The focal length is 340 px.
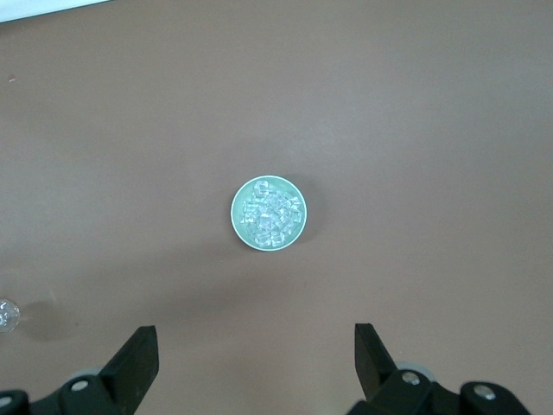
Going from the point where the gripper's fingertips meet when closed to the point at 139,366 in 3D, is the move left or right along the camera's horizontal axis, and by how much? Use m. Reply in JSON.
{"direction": "left", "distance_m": 0.043}

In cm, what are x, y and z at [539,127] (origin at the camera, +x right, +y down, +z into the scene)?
(49.8, -15.5, 63.1)

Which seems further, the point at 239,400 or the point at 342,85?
the point at 239,400

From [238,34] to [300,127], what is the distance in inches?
8.14

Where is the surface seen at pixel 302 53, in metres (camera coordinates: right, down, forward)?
(0.045, -0.291, 0.621)

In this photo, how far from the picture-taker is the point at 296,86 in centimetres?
62.6

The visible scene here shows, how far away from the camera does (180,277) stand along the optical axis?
25.76 inches

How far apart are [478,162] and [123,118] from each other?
2.242 feet

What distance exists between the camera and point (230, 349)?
66.6 centimetres

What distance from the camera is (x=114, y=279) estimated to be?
2.148 ft

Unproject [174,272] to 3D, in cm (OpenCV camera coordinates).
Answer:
(-20.4, 12.5, 65.4)

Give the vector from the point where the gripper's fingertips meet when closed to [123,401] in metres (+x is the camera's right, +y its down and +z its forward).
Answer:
(-0.045, 0.009, -0.045)

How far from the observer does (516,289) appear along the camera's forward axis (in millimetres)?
656

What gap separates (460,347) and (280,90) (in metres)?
0.620

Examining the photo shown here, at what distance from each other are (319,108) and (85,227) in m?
0.507

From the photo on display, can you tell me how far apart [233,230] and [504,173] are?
0.533 m

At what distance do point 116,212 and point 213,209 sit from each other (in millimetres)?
190

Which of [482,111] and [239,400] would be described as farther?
[239,400]

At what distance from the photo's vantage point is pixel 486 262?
652mm

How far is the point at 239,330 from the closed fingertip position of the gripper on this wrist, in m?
0.535

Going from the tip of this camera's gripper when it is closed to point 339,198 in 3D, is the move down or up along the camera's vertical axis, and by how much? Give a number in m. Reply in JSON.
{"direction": "up", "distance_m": 0.080}

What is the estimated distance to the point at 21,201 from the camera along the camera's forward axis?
0.643m

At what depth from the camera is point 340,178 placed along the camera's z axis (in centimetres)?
63.9

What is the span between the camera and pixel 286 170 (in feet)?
2.095
